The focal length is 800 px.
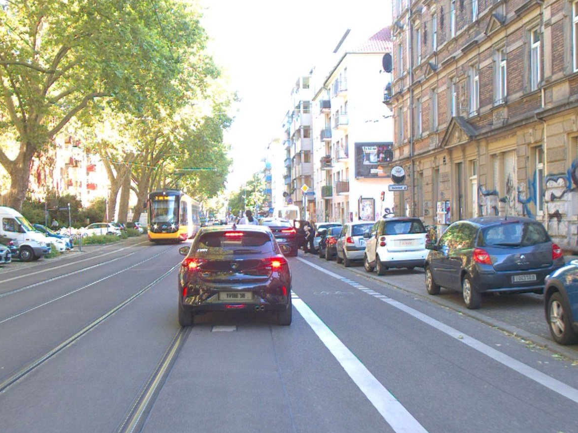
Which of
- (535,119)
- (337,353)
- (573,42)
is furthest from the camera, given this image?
(535,119)

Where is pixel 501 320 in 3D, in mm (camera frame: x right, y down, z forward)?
(3245, 1518, 12420)

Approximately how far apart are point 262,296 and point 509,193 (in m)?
21.7

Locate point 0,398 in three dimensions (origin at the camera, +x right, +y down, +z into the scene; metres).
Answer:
(-2.55, 1.54, 6.96)

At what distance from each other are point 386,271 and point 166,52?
17.2 m

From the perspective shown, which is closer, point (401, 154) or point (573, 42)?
point (573, 42)

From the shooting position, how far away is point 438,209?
126 ft

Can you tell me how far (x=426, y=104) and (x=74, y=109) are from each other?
22.2 meters

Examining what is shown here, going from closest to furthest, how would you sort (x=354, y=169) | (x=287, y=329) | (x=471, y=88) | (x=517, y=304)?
1. (x=287, y=329)
2. (x=517, y=304)
3. (x=471, y=88)
4. (x=354, y=169)

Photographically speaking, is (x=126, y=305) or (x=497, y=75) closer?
(x=126, y=305)

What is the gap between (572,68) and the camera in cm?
2450

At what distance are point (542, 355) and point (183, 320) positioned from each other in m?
4.84

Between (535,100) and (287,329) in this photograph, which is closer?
(287,329)

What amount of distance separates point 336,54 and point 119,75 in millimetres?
48958

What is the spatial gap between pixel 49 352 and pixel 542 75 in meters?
21.8

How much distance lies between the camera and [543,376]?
836 cm

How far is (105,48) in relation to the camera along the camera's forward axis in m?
30.4

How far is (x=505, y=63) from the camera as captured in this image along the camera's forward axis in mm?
30630

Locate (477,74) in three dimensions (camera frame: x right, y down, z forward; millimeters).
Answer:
(7922, -5724, 34269)

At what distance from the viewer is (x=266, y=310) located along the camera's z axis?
1154cm

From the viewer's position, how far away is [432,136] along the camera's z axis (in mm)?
40383

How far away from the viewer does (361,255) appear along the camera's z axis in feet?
89.8

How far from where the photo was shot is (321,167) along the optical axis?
7627cm
